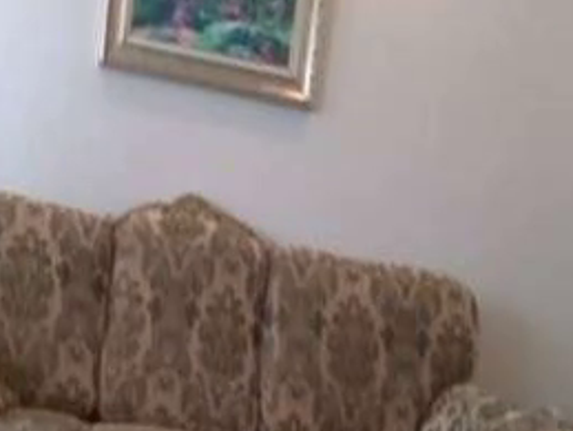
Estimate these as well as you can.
**Question:** What's the distance from my viewpoint to the spot at pixel (540, 142)?
**Answer:** Maybe 2.97m.

**Question:** The spot at pixel (490, 133) is further than the spot at pixel (74, 314) by how much?
**Answer:** 0.65m.

**Question:** Of the spot at pixel (244, 312) and the spot at pixel (472, 180), is the latter farther from the camera? (Y/N)
**Answer:** Y

**Question:** How far does the spot at pixel (472, 180) sit from the spot at pixel (551, 334)?
**Answer:** Close to 0.57m.

**Question:** I need to know if the spot at pixel (226, 82) is closer than 6m to the camera. (Y/N)
**Answer:** Y

